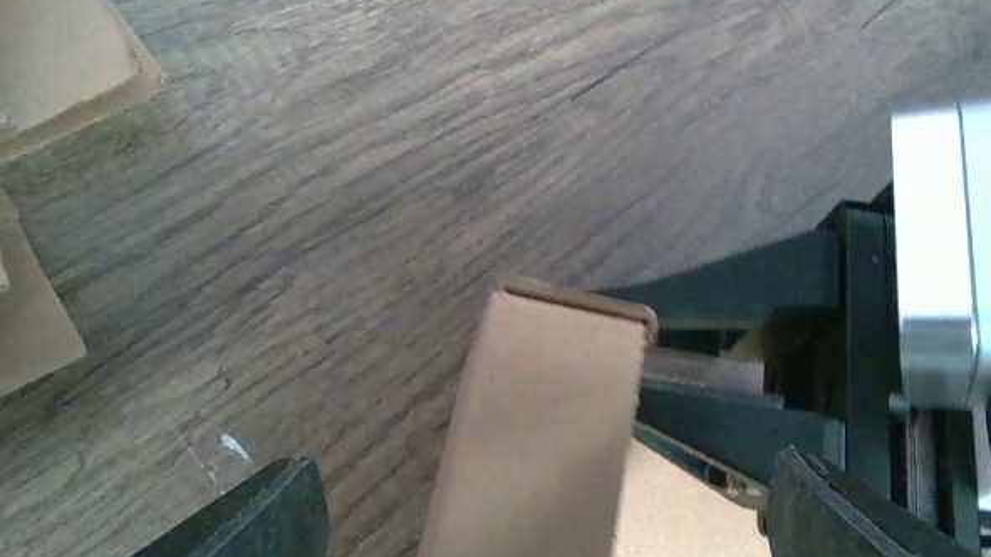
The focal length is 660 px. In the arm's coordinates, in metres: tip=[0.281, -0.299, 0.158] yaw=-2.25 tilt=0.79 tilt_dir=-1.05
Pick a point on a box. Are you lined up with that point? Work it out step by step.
Box: pixel (567, 539)
Going straight down, the gripper lands at: (495, 486)
Error right in the picture ≈ 0.014 m
Error up in the picture ≈ -0.009 m
Picture right, in the arm's axes = (cos(yaw), sin(yaw)) = (cos(-2.25), sin(-2.25)) = (-0.628, -0.778)
Picture up, in the arm's axes = (-sin(yaw), cos(yaw)) = (0.778, -0.628)
Move = error right · picture right + error up · picture up = 0.014 · (-0.628, -0.778) + (-0.009) · (0.778, -0.628) = (-0.016, -0.005) m
Goal = tip + move = (0.281, -0.299) + (-0.016, -0.005) = (0.265, -0.304) m
Distance to move = √((-0.016)² + (-0.005)²) = 0.017 m
Lined up (within 0.02 m)? 0.017 < 0.02, so yes
